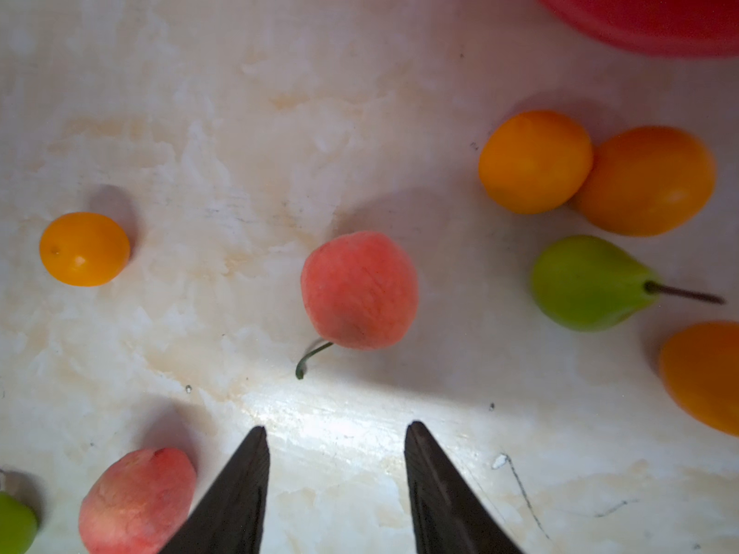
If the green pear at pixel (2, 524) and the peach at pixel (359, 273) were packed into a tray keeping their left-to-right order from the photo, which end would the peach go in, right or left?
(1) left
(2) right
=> (2) right
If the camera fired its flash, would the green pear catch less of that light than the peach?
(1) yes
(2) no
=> (1) yes
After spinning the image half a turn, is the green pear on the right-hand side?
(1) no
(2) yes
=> (2) yes
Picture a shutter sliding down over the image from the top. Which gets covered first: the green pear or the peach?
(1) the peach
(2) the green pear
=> (1) the peach
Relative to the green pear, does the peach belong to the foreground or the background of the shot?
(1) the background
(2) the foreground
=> (2) the foreground
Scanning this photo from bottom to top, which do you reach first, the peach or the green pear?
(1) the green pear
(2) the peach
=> (1) the green pear
